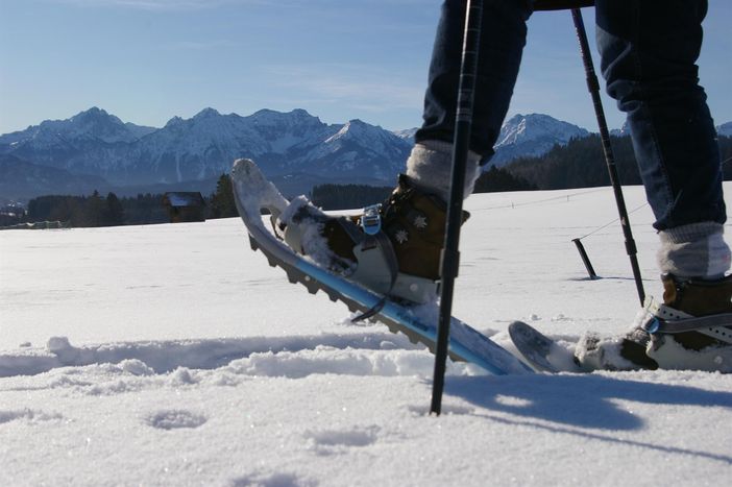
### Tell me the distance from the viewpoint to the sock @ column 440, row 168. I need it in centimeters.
134.8 cm

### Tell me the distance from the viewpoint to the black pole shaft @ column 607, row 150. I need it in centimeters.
179.5 cm

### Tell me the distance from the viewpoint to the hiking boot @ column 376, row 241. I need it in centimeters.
138.0 cm

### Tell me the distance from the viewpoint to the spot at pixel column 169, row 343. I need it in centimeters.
168.3 cm

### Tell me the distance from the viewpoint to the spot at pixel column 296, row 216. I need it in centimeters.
144.1 cm

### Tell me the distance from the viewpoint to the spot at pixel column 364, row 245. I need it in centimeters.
138.7 cm

